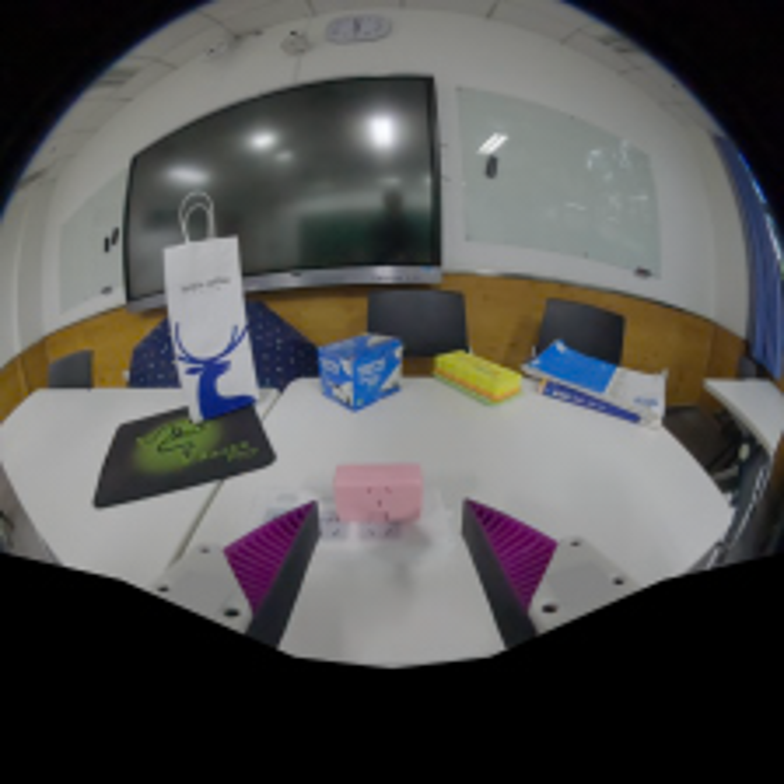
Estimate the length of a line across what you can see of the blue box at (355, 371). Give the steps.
Physical size: about 13.6 cm
Opposite edges: (320, 371), (400, 371)
Apparent size = 400 - 320 = 80 px
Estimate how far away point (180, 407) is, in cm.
47.7
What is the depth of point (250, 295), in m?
1.443
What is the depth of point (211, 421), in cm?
43.8
